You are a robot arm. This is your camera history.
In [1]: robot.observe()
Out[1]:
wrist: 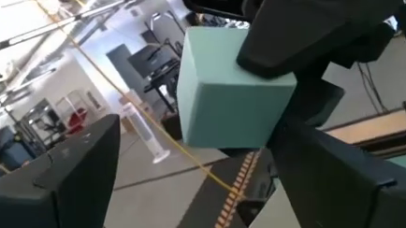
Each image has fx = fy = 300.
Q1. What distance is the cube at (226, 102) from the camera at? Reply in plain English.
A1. About 0.092 metres from the camera.

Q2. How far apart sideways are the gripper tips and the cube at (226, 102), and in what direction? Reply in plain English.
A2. 0.008 metres to the right, more or less.

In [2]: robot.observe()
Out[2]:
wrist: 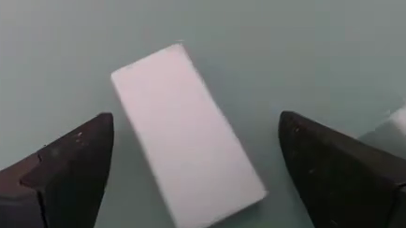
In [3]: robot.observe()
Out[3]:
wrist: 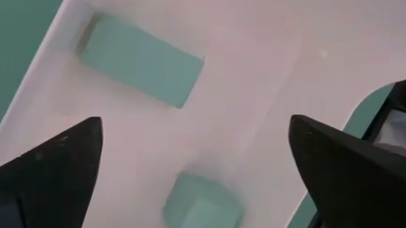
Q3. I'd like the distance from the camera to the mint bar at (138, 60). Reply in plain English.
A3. About 0.168 metres from the camera.

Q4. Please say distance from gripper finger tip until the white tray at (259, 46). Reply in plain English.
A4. Around 0.103 metres to the white tray at (259, 46).

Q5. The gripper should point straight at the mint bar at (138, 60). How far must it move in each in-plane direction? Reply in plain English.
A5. 0.026 metres to the left and 0.007 metres up, roughly.

